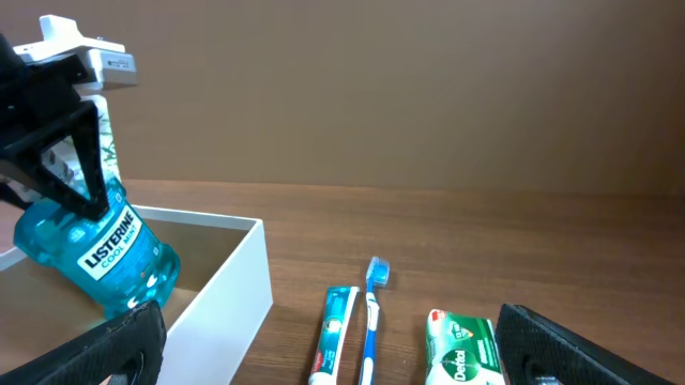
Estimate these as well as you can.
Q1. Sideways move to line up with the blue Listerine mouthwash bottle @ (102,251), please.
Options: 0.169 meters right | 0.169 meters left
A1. 0.169 meters left

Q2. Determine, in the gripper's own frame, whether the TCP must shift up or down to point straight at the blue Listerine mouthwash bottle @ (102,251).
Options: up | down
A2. down

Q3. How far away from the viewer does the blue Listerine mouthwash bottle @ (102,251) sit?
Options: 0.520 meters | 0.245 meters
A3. 0.245 meters

